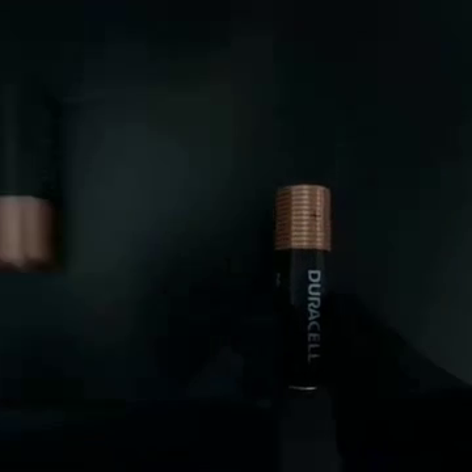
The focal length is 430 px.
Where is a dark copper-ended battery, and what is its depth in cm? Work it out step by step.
Pixel: (302, 201)
Edges: (303, 185), (303, 388)
Span in pixels = 388 - 185 = 203 px
True span ~ 4.8 cm
Depth = focal length * true span / span in pixels = 430 * 4.8 / 203 = 10.2 cm
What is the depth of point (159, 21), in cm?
13.0
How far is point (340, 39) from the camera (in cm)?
14.0
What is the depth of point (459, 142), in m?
0.143
